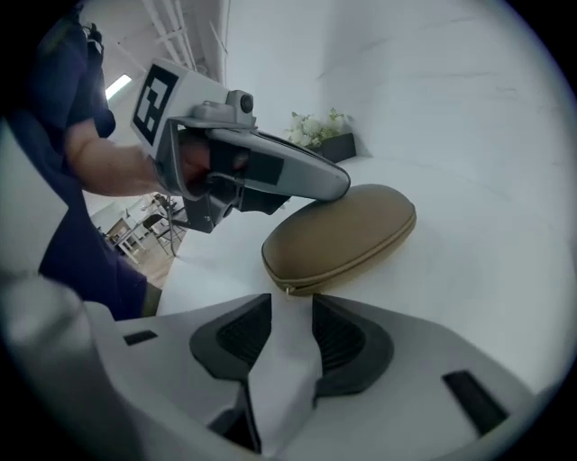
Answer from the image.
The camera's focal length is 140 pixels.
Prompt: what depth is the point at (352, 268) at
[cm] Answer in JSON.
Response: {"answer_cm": 8.6}

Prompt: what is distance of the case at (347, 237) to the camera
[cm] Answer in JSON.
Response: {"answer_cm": 10.9}

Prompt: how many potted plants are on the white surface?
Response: Just one

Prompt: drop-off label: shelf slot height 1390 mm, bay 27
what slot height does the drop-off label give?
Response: The label gives a slot height of 1390 mm.

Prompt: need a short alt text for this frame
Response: Handheld gripper touching a brown zippered case

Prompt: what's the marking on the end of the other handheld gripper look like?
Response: It's a black and white square fiducial-style tag.

